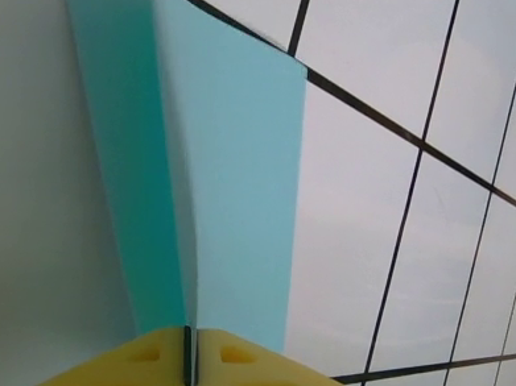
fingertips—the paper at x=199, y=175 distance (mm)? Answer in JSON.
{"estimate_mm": 47}

